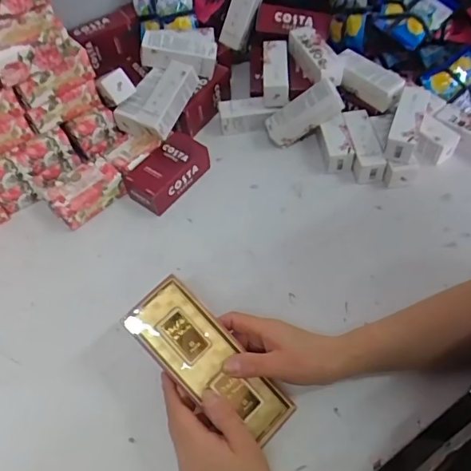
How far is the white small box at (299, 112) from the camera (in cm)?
62.4
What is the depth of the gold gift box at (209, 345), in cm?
42.1
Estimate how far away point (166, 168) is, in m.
0.585
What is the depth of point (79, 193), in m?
0.578
